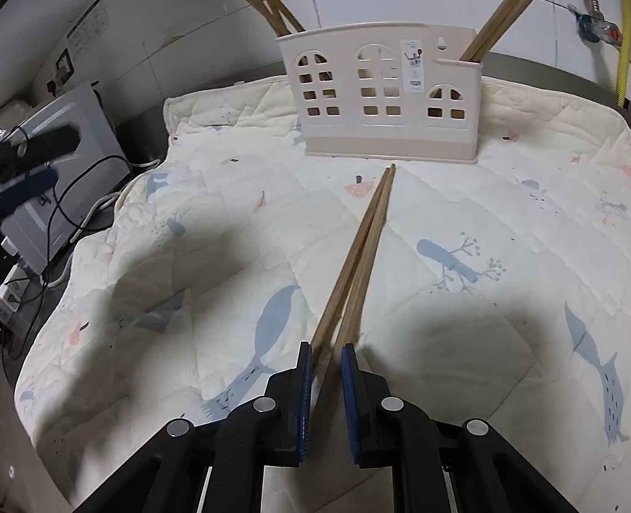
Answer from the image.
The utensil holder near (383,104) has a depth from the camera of 23.4 cm.
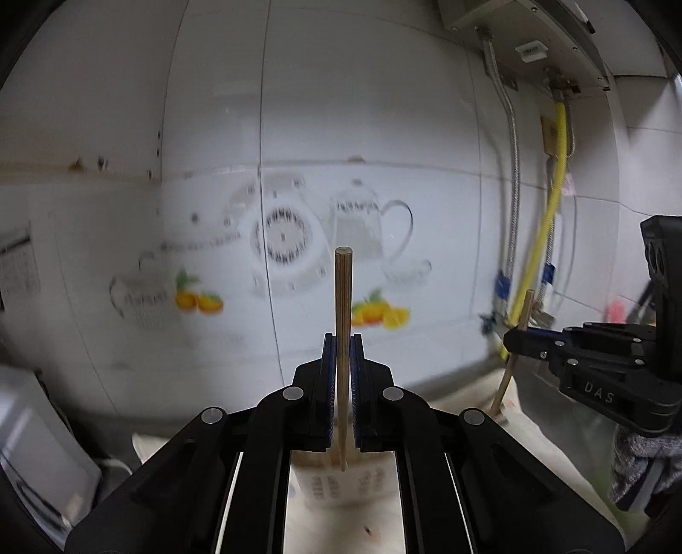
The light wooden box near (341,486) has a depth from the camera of 26.5 cm.
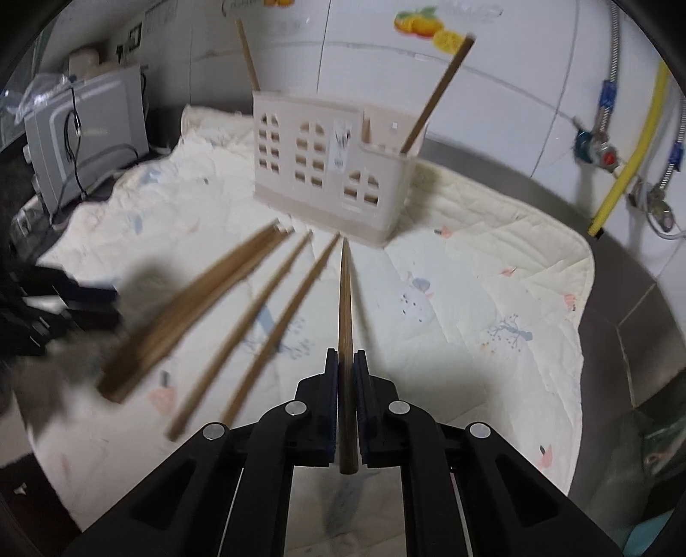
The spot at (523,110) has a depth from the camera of 21.3 cm.
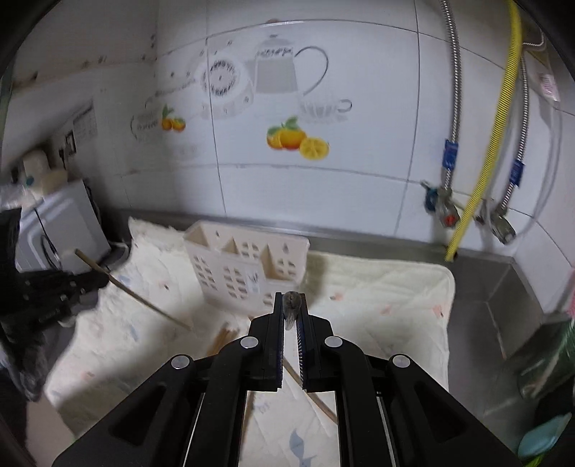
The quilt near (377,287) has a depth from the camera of 38.4 cm.
